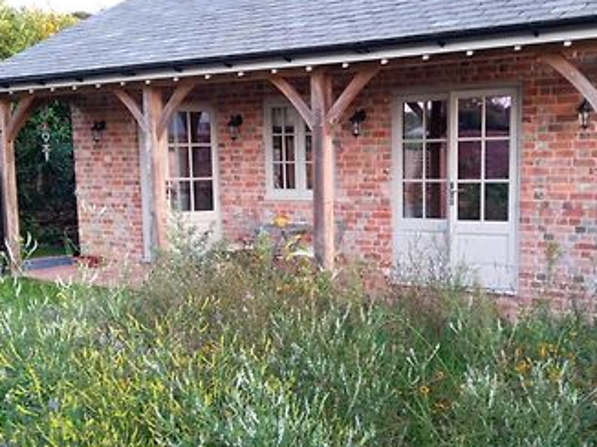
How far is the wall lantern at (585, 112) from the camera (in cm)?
786.7
